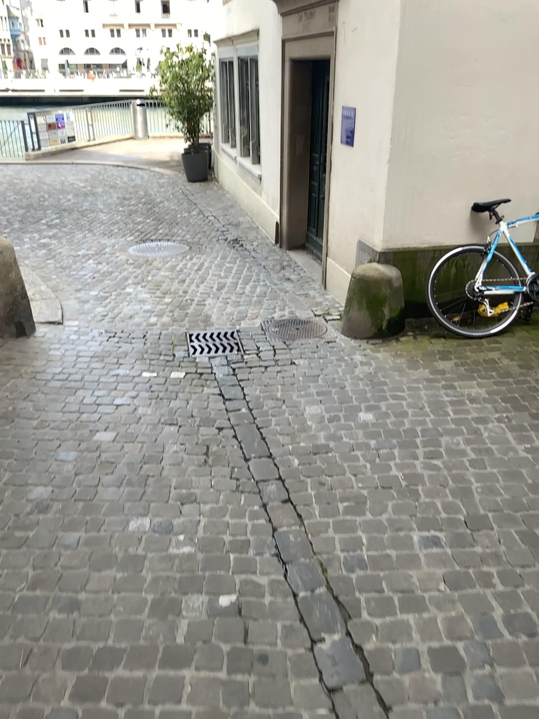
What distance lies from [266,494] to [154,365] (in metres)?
1.65

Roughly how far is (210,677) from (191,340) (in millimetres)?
2914

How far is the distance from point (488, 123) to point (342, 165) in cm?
118

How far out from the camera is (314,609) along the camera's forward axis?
1964 mm

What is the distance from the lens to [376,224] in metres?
4.41

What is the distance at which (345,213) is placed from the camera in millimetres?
4914

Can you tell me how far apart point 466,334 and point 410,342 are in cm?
39

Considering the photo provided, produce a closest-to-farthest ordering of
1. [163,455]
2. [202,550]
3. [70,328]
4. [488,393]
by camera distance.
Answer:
1. [202,550]
2. [163,455]
3. [488,393]
4. [70,328]

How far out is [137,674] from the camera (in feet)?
5.60

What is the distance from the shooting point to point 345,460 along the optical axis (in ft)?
9.23

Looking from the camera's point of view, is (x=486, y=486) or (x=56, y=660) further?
(x=486, y=486)

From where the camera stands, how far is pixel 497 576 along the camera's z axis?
2.05 metres

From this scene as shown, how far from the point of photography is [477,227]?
441 cm

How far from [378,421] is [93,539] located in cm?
157

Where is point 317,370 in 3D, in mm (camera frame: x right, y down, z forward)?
(313, 122, 3826)

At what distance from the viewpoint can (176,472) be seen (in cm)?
274

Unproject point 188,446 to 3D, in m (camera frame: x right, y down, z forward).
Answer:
(-0.40, 0.47, 2.96)

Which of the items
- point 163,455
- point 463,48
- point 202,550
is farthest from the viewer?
point 463,48

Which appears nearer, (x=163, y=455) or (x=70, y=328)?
(x=163, y=455)

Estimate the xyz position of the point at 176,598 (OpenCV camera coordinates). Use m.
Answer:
(-0.30, 0.82, 1.99)

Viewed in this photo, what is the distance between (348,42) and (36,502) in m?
3.85

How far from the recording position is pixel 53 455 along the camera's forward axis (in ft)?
9.34

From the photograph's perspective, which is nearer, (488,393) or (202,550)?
(202,550)
